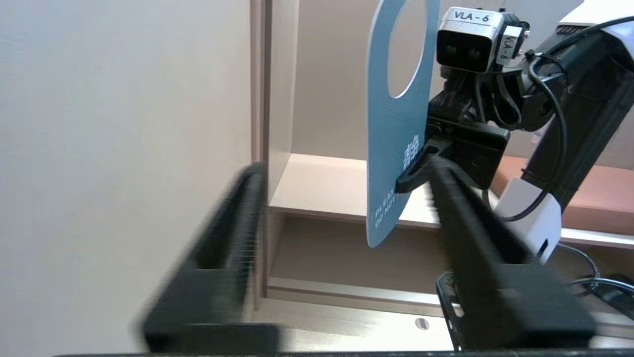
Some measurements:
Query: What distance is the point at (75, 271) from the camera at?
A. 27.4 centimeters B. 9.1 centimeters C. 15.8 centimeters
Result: A.
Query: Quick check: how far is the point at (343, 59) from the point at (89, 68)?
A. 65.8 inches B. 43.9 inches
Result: B.
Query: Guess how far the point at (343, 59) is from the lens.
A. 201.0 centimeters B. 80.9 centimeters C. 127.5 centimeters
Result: C.
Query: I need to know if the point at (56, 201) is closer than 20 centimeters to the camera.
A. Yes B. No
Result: B.
